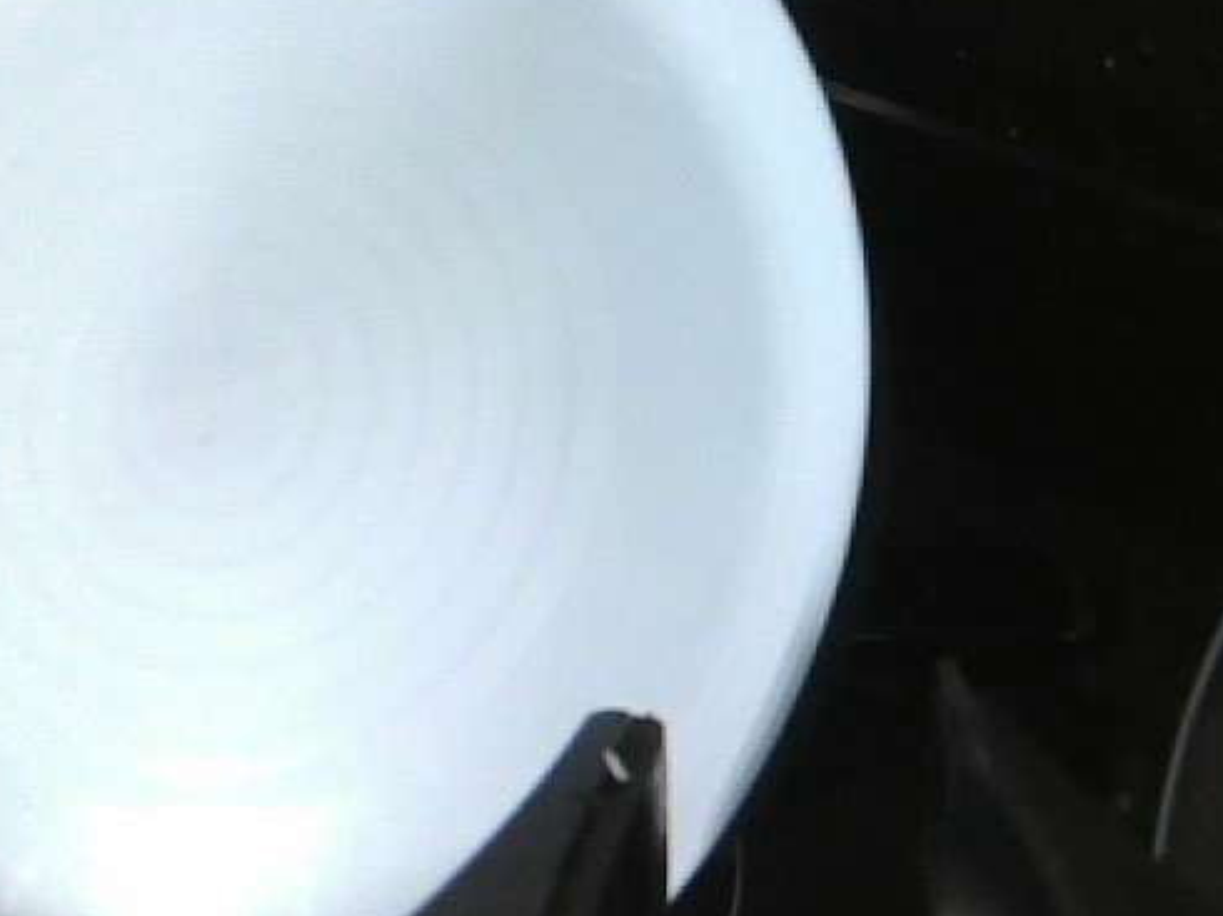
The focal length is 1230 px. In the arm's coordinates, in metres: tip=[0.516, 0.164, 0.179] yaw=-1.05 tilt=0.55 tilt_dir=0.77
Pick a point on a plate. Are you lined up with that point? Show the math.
Plate: pixel (355, 440)
Where the gripper would land: (849, 760)
Offset right in the picture ~ -0.066 m
Offset up in the picture ~ 0.045 m
Picture right, in the arm's axes = (cos(yaw), sin(yaw)) = (cos(-1.05), sin(-1.05)) = (0.498, -0.867)
Picture up, in the arm's axes = (-sin(yaw), cos(yaw)) = (0.867, 0.498)
Move = offset right * picture right + offset up * picture up = -0.066 * (0.498, -0.867) + 0.045 * (0.867, 0.498) = (0.006, 0.080) m
Goal = tip + move = (0.516, 0.164) + (0.006, 0.080) = (0.522, 0.244) m
Length of the move = sqrt(0.006**2 + 0.080**2) = 0.080 m
Lined up (within 0.02 m)? 0.080 >= 0.02, so no
